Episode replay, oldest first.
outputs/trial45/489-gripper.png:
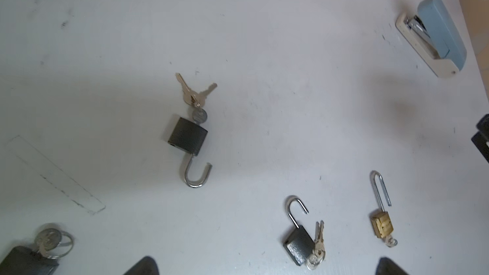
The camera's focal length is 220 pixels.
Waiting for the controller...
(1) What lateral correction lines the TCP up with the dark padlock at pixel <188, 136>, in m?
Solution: left: 0.080
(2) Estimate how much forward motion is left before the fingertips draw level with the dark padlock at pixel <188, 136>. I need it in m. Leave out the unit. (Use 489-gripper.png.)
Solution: 0.148
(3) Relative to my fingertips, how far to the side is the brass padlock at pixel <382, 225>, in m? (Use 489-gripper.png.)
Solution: right: 0.164
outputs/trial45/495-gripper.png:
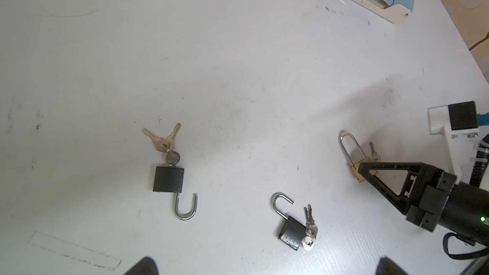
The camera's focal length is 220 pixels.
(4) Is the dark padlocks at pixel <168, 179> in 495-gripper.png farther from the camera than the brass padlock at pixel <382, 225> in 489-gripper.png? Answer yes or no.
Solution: No.
